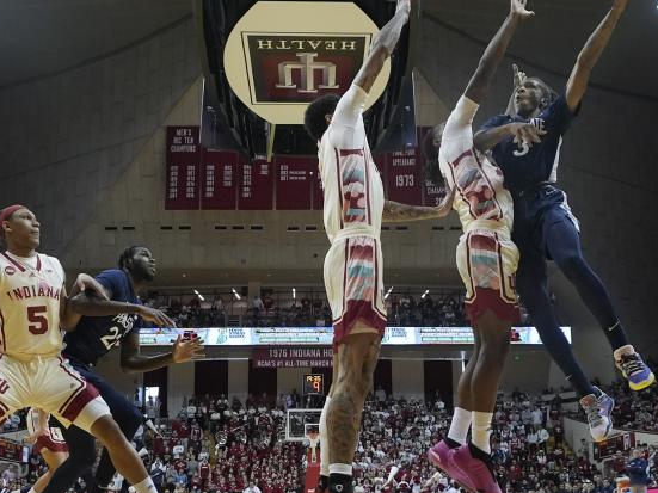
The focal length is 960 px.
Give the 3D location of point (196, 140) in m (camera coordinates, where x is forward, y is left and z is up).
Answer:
(30.28, 4.24, 3.39)

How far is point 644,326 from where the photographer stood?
32092 mm

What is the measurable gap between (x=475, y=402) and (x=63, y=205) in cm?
2746

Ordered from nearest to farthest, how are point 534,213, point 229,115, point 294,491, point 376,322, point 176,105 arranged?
point 376,322
point 534,213
point 229,115
point 294,491
point 176,105

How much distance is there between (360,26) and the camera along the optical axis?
40.7ft

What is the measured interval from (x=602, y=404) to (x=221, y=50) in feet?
33.0

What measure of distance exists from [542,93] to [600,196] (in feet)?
87.4

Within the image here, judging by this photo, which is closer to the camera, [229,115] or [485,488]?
[485,488]

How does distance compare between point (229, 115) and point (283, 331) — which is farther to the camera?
point (283, 331)

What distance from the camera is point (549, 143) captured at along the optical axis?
5.24 m

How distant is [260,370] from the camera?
3562 centimetres

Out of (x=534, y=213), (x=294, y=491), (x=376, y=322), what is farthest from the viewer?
(x=294, y=491)

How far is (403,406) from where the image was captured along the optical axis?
3174cm

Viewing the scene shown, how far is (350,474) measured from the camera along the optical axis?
13.1ft

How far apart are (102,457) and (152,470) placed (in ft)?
53.8

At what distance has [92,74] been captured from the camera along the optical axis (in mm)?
30150

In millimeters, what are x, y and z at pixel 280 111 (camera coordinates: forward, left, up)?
(14609, 754, 2076)

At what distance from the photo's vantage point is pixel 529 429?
3065 cm

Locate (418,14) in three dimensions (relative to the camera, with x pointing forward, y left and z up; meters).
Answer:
(11.47, -1.08, 2.79)

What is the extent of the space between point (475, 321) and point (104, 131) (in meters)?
26.9

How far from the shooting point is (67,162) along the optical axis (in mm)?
30713

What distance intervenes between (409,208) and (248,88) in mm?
9074
